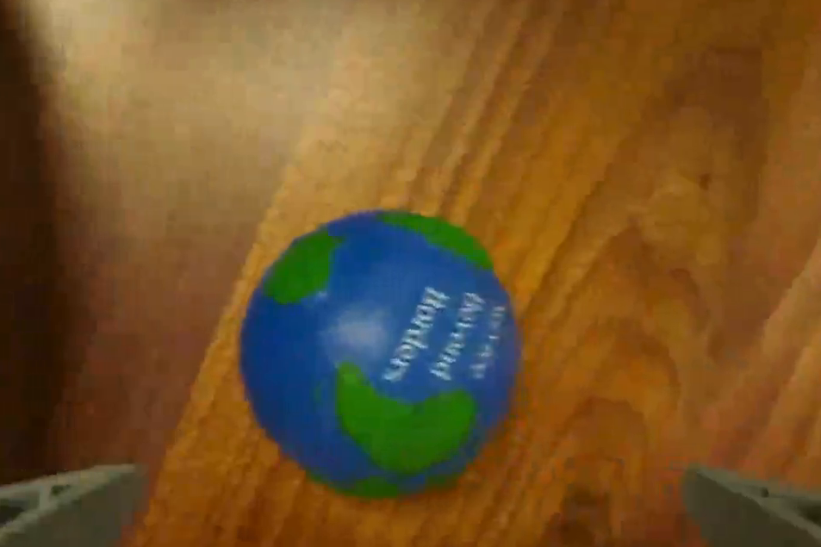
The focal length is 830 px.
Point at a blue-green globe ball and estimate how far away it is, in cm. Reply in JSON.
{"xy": [376, 330], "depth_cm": 16.6}
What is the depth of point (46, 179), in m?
0.221
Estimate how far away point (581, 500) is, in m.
0.234
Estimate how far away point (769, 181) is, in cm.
23.6
